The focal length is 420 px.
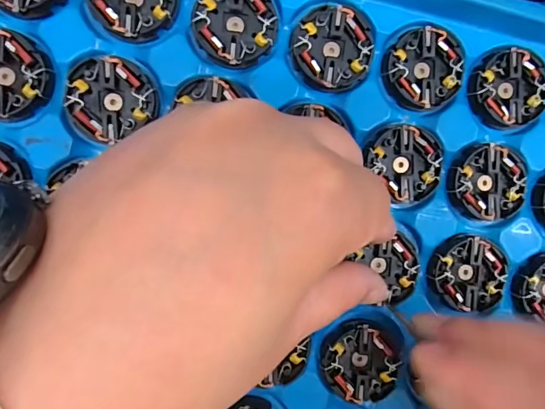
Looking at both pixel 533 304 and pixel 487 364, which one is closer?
pixel 487 364

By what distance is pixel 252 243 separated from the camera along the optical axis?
0.084 meters

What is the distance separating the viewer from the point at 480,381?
116 millimetres

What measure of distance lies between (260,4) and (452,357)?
0.449 feet

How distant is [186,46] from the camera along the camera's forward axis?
0.161 m

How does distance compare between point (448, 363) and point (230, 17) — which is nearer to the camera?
point (448, 363)

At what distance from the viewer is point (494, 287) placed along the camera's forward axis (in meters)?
0.174

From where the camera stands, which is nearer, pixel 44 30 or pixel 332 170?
pixel 332 170

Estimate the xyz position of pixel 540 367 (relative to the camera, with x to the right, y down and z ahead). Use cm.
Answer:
(7.1, 4.3, 11.0)

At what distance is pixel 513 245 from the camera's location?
174mm

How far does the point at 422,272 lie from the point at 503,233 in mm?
38

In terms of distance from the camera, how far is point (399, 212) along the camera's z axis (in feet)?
0.565

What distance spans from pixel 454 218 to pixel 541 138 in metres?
0.052

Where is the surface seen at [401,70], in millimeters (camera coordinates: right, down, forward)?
(51, -53, 163)

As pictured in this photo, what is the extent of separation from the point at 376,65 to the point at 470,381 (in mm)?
118

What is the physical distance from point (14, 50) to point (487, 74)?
17.9 cm

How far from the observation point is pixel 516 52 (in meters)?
0.166

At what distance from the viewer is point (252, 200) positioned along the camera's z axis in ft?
0.277

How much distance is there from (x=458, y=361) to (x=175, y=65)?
0.139 m

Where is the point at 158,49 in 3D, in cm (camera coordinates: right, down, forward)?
(-4.3, -5.9, 16.0)

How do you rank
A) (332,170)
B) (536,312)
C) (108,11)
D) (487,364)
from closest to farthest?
(332,170) < (487,364) < (108,11) < (536,312)

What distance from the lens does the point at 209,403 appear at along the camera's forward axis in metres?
0.102

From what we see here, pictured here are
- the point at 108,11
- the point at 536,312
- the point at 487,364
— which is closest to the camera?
the point at 487,364
